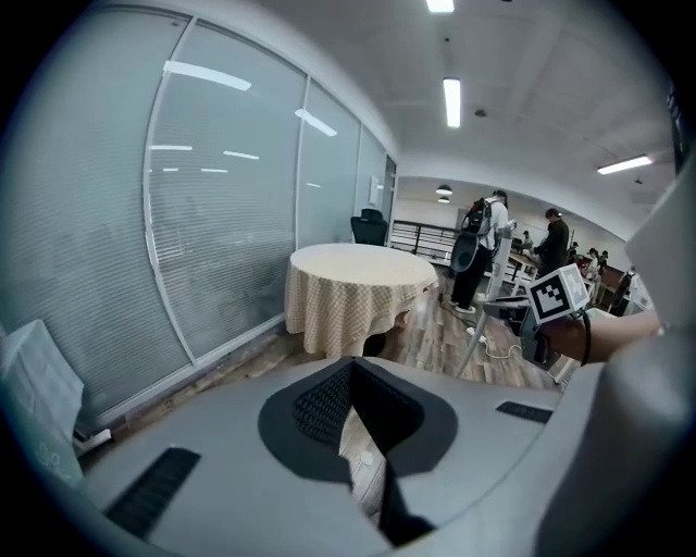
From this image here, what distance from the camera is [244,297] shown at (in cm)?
115.0

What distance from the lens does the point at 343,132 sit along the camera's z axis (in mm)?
1550

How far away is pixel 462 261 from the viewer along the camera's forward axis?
168.9 cm

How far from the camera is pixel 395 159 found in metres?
3.118

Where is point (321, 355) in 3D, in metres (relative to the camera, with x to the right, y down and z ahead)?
(-0.220, 0.602, 1.201)

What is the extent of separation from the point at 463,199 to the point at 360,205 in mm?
4044

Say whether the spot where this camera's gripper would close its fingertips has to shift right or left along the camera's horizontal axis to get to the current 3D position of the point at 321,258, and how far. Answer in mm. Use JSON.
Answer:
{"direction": "left", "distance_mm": 191}

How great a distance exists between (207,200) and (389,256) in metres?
1.285

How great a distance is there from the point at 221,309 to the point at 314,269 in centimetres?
80.3

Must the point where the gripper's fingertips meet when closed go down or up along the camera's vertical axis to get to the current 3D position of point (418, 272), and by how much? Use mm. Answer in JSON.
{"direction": "up", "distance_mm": 84}

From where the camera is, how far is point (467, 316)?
1.806 meters

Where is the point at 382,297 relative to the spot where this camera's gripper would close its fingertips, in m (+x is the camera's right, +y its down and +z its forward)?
(0.139, 0.036, 0.623)

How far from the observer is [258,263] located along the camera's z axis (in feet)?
3.918

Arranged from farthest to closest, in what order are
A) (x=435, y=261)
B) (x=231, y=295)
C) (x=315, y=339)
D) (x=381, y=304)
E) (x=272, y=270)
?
(x=435, y=261) → (x=272, y=270) → (x=231, y=295) → (x=315, y=339) → (x=381, y=304)

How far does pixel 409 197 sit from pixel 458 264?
13.302 feet

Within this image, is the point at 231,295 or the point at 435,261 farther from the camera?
the point at 435,261

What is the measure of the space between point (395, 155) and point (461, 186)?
6.649 feet

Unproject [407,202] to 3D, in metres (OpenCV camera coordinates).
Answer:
(1.883, -2.460, 4.964)

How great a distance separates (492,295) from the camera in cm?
28.5

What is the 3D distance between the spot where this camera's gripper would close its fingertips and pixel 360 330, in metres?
0.679

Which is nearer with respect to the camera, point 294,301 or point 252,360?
point 294,301

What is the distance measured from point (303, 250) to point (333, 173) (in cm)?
105.8

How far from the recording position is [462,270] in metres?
1.679

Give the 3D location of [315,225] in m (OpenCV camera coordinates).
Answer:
(-0.351, -0.542, 1.648)

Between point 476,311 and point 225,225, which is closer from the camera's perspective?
point 225,225

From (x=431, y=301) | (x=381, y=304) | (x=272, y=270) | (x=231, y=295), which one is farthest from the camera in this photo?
(x=431, y=301)

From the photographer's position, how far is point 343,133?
5.105 feet
